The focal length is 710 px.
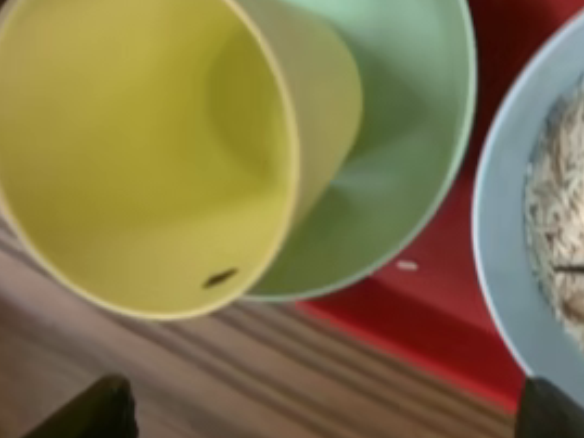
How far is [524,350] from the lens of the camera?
0.558 feet

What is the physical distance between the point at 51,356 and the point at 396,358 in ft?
0.460

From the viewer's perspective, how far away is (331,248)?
0.189 m

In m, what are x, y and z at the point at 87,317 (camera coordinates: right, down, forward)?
(-0.078, 0.037, 0.278)

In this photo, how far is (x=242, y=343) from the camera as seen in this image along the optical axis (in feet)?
0.840

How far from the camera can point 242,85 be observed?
0.207m

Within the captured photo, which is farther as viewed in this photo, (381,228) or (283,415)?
(283,415)

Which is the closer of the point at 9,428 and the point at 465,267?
the point at 465,267

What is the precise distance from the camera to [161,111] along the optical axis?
0.617 feet

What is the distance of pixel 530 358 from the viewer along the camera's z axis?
0.560 feet

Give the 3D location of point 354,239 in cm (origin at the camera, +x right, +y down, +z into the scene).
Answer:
(1.7, 0.5, 18.7)

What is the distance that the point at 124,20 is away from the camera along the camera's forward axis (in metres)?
0.162

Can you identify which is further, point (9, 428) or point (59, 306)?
point (9, 428)

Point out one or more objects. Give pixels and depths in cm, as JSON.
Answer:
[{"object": "cup", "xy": [124, 120], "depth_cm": 17.8}]

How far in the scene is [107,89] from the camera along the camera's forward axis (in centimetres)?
17.1

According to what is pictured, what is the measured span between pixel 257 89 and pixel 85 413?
141mm

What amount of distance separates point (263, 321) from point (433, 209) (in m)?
0.100

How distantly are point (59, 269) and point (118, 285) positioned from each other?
0.043 ft
